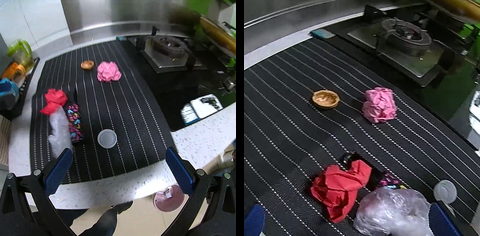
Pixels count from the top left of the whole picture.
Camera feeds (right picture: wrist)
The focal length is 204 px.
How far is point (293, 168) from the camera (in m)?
0.234
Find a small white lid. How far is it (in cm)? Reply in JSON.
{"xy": [444, 189], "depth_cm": 24.2}
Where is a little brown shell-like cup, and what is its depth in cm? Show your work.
Position in the image: (325, 98)
Edges: (312, 95), (339, 103)
Size in the image = √((339 − 312)² + (103 − 95)²) = 28 px
True size ≈ 4.0 cm
Distance from the camera = focal length × true size / size in the image = 204 × 4.0 / 28 = 29.1 cm
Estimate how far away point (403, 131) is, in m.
0.291
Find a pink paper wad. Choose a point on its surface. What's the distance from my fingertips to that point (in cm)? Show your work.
Where the fingertips would meet: at (346, 201), depth ≈ 13.1 cm
Pink paper wad: at (379, 104), depth ≈ 25.8 cm
Ahead = object depth − fingertip depth = 25.8 − 13.1 = 12.7 cm
Right of the fingertips ≈ 4.3 cm
Down from the fingertips ≈ -9.2 cm
Straight-line distance = √(ahead² + right² + down²) = √(12.7² + 4.3² + (-9.2)²) = 16.3 cm
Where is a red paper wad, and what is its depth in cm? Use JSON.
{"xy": [340, 187], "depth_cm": 19.0}
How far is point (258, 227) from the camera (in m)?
0.097
